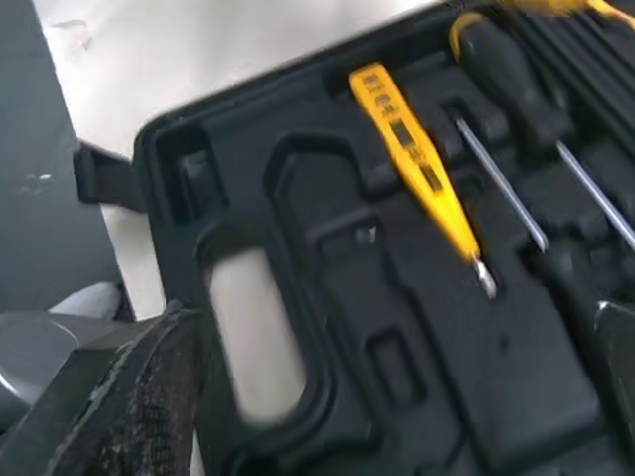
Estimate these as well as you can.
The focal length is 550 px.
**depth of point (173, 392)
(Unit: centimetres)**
Approximately 8.3 cm.

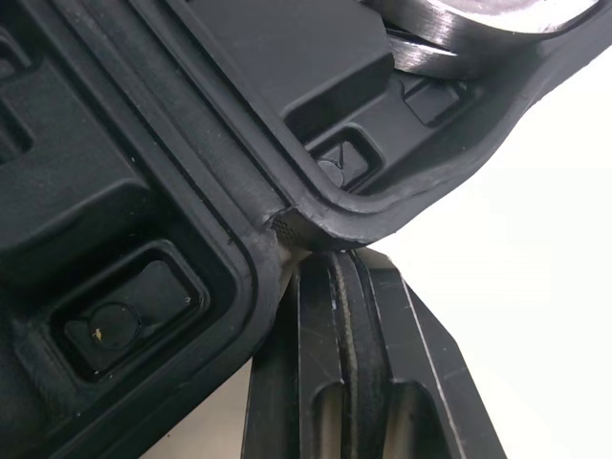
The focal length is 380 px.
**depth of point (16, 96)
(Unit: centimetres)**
Approximately 6.7 cm.

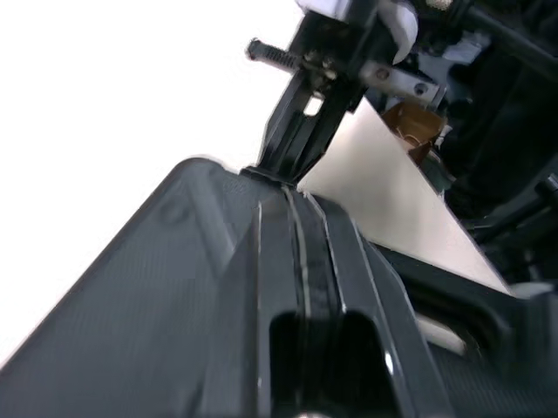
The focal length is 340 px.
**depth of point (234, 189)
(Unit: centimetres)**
Approximately 11.2 cm.

